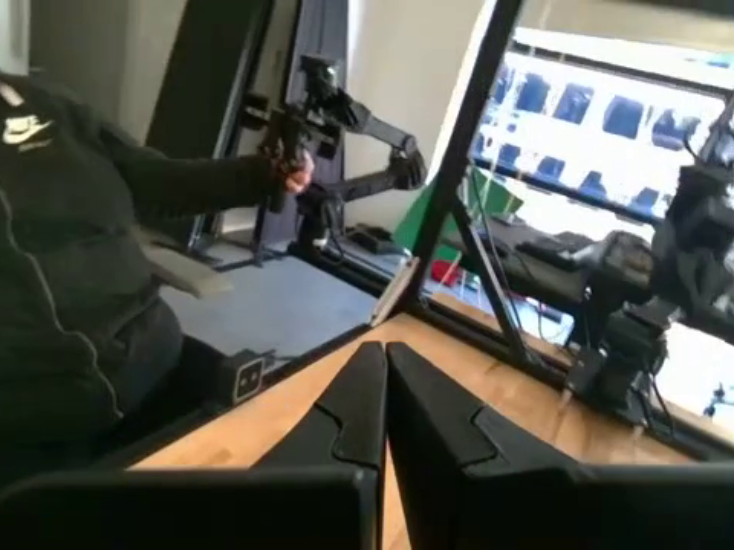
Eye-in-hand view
The z-distance from the camera to the surface at 208,141 is 2.82 meters.
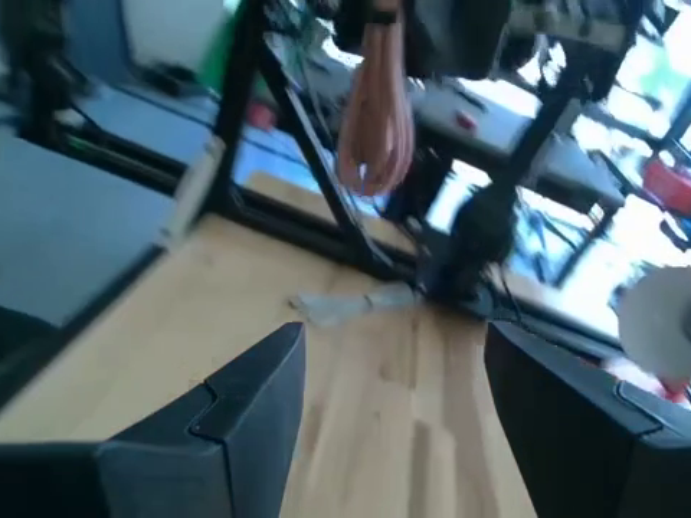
The z-distance from the camera to the surface at 482,117 is 1.03 meters.
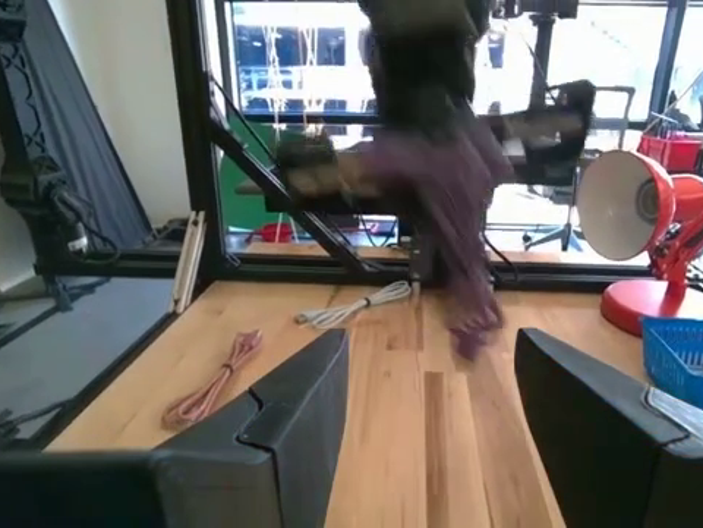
The z-distance from the camera to the surface at 445,175 is 0.24 meters.
